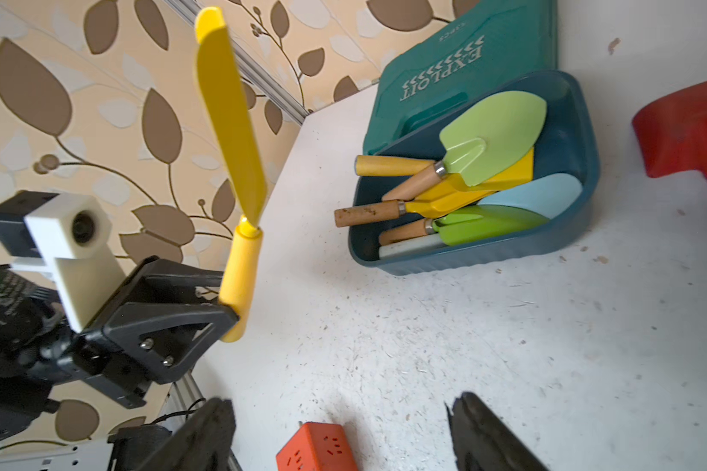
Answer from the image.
I need to point straight at the red shovel. How much left/right, how much up/down? I need it in cm.
Right: 25.1 cm / up: 7.4 cm.
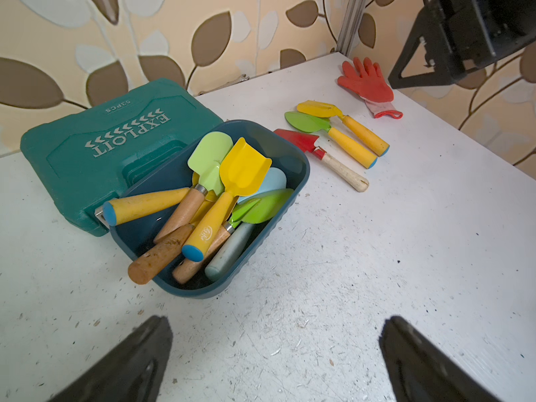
I need to point straight at the green EXPLOIT case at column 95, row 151. How much left/right, how much up/down? I need it in cm.
Left: 25.3 cm / up: 0.3 cm.
